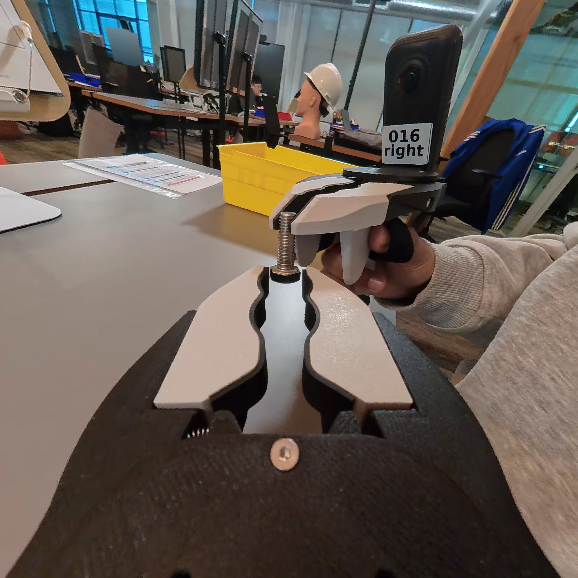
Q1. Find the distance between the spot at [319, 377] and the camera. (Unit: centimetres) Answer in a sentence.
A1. The spot at [319, 377] is at a depth of 7.0cm.

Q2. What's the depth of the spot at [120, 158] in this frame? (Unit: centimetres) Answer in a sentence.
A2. The spot at [120, 158] sits 63.8cm from the camera.

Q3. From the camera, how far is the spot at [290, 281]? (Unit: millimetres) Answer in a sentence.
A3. The spot at [290, 281] appears at a camera distance of 132mm.

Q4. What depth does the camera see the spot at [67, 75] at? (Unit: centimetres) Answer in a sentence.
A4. The spot at [67, 75] appears at a camera distance of 338.6cm.

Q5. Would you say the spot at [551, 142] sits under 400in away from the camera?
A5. Yes

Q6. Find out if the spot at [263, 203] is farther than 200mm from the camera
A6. Yes

